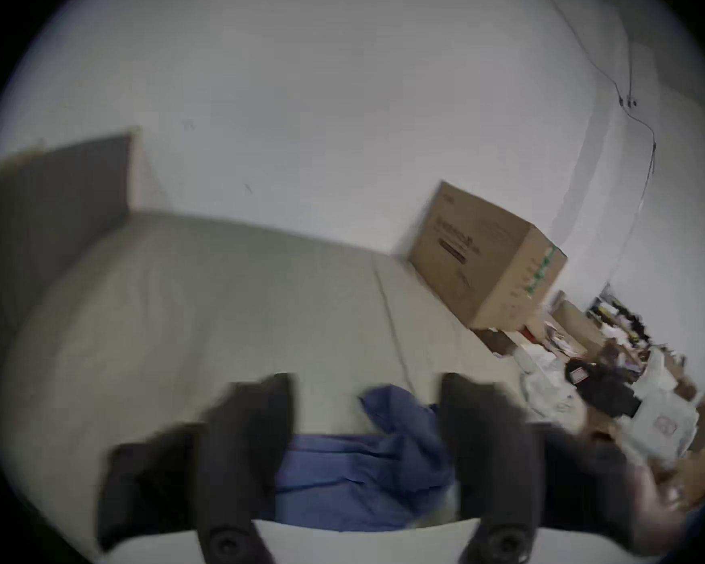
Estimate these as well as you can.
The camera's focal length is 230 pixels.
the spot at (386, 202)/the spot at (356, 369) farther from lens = the spot at (386, 202)
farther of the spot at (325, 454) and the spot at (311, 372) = the spot at (311, 372)
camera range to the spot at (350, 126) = 84.4 centimeters
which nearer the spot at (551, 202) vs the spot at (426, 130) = the spot at (426, 130)
